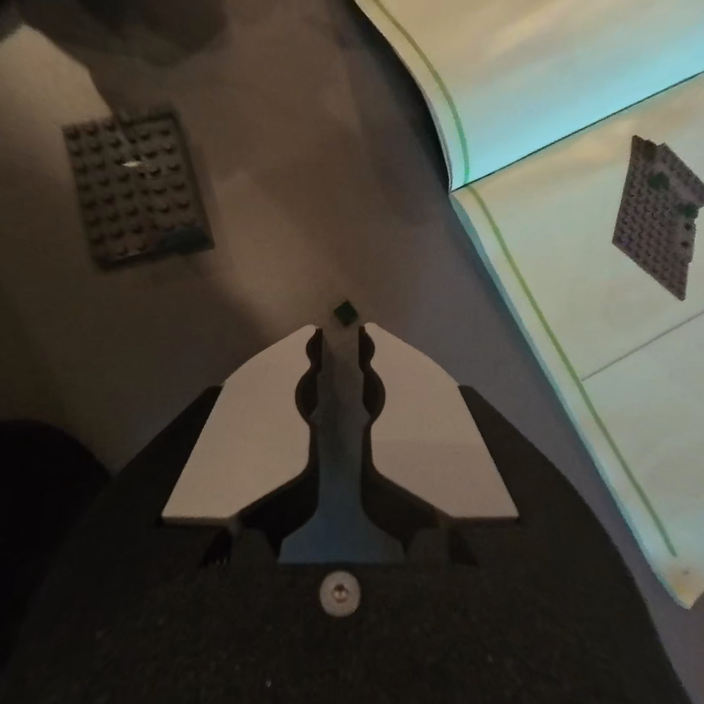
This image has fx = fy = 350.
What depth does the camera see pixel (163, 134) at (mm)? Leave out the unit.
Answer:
141
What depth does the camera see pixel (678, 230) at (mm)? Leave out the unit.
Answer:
165
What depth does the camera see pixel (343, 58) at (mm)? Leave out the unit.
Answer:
163
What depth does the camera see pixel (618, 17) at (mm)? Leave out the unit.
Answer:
151
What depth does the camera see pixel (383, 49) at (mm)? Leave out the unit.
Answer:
166
